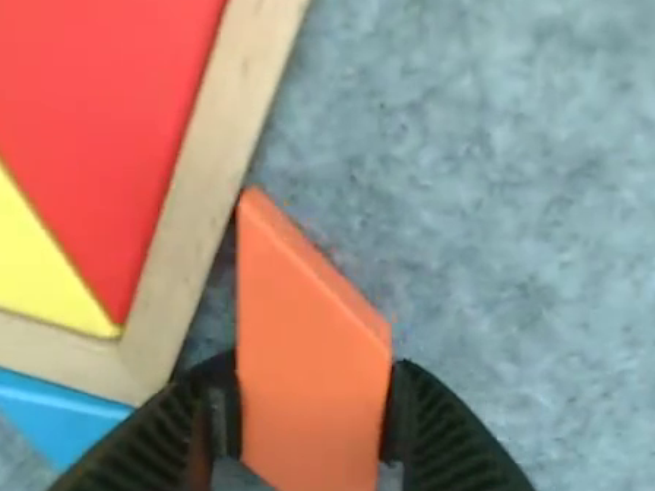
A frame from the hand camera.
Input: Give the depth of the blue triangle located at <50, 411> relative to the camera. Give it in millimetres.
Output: Depth: 115 millimetres.
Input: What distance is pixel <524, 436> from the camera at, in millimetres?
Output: About 125 millimetres.
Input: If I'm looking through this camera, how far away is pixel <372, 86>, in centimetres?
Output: Around 9.6 centimetres.
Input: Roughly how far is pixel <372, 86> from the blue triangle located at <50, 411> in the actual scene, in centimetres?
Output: roughly 7.8 centimetres
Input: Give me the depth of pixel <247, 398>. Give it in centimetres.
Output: It's about 10.9 centimetres away.
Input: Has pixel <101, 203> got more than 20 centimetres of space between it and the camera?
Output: nope
